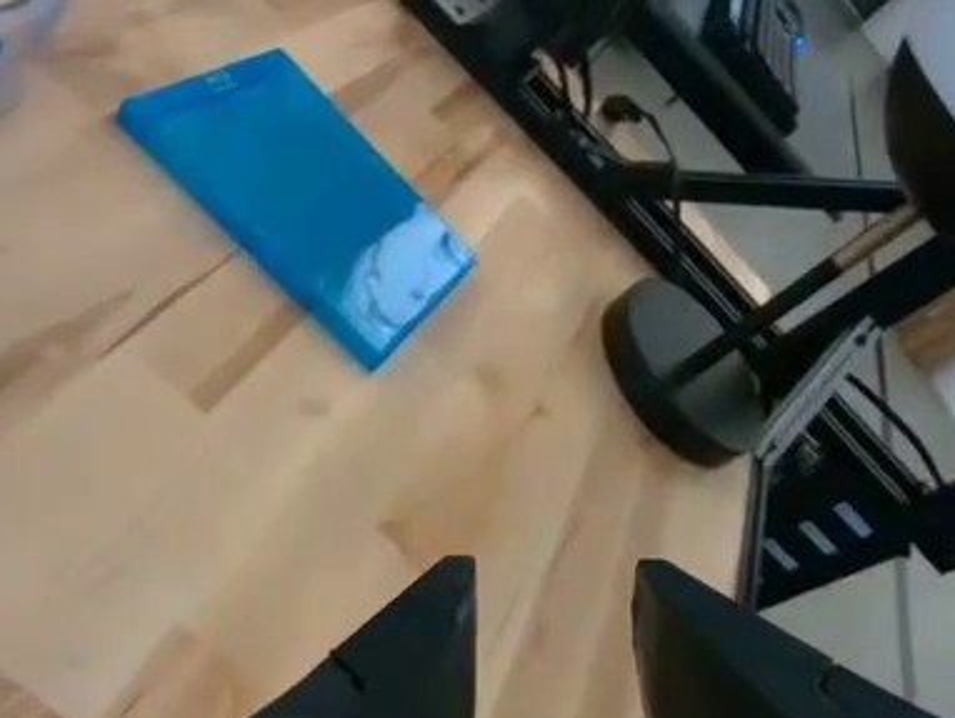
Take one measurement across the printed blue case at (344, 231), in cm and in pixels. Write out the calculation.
Real size ~ 18.1 cm
Edge pixels: (191, 78), (428, 315)
Size in the image = sqrt((428 - 191)**2 + (315 - 78)**2) = 335 px
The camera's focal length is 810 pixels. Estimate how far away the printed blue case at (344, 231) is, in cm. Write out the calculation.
Depth = focal length * real size / size in the image = 810 * 18.1 / 335 = 43.8 cm
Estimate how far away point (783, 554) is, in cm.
93.3
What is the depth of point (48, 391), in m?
0.308
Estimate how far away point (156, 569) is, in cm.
30.5
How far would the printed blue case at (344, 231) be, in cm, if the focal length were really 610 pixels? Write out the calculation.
Depth = focal length * real size / size in the image = 610 * 18.1 / 335 = 33.0 cm
